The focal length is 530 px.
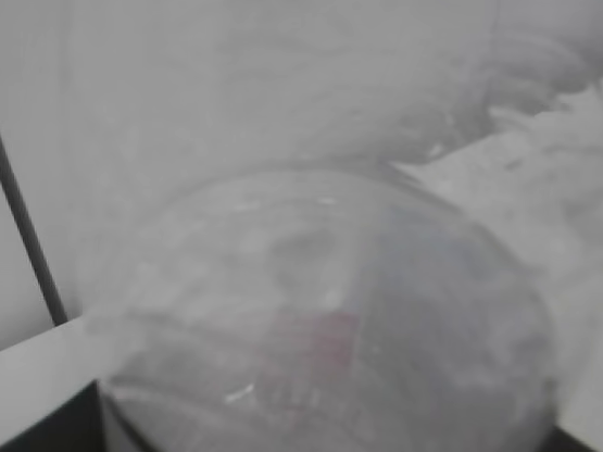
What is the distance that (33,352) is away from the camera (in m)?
0.269

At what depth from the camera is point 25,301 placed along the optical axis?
0.929 feet

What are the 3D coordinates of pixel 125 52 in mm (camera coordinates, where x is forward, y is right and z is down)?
(250, -83, -82)

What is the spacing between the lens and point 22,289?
28.0 cm

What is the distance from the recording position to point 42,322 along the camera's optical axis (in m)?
0.292

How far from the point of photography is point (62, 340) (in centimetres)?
27.4

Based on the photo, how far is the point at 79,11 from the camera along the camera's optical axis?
23.8 cm

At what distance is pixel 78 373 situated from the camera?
25.4 cm

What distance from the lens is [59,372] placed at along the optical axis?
0.840 ft

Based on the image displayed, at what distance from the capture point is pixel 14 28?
228 millimetres

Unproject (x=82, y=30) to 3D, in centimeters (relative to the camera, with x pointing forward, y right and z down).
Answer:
(24.0, -10.0, -8.9)
